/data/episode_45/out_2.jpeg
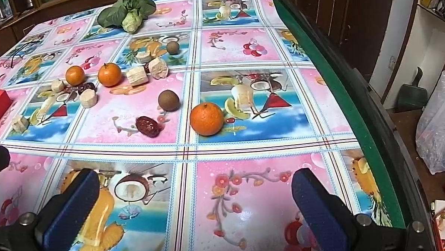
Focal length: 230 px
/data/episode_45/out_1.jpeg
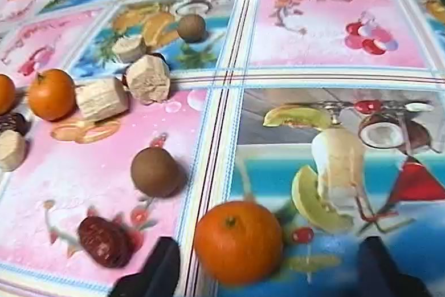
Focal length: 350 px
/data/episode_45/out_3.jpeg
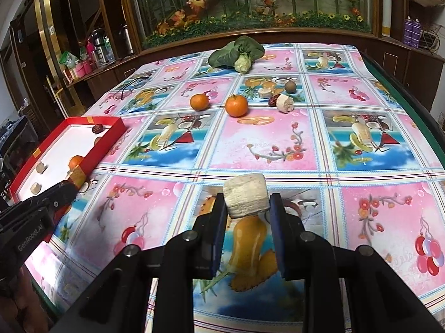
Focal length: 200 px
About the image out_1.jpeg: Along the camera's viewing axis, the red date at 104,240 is 137 mm out.
